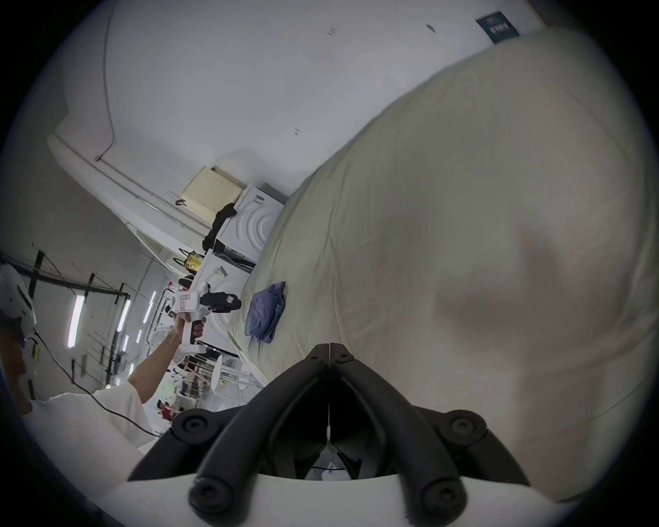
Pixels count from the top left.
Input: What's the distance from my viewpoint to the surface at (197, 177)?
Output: The surface at (197, 177) sits about 133.6 centimeters away.
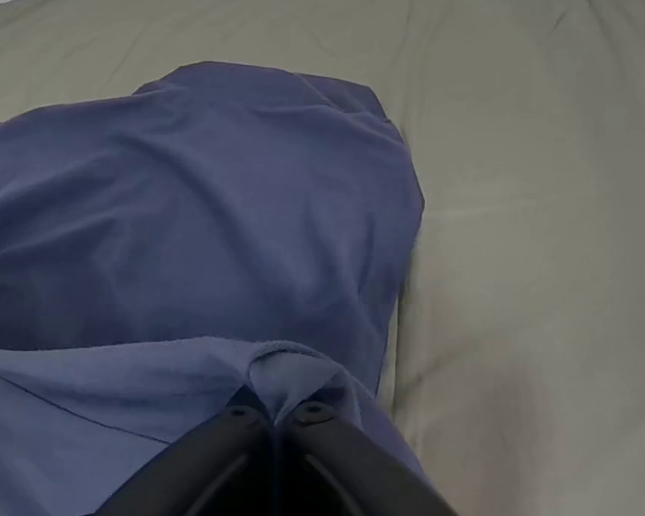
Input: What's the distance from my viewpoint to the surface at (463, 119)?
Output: The surface at (463, 119) sits about 34.2 centimeters away.
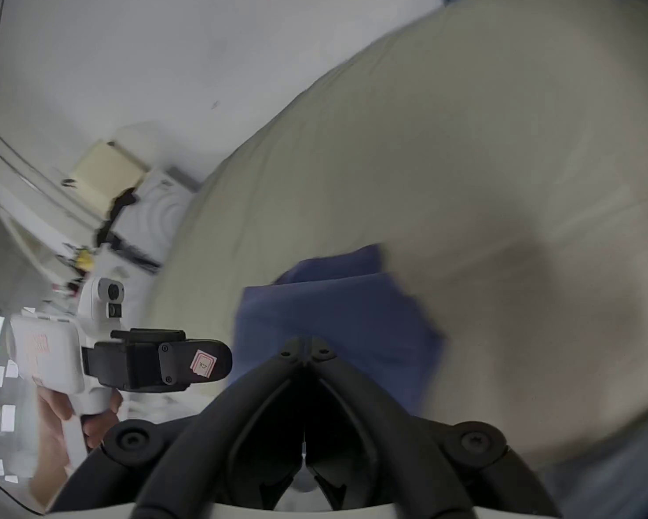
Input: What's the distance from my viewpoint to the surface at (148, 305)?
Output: The surface at (148, 305) sits about 101.4 centimeters away.
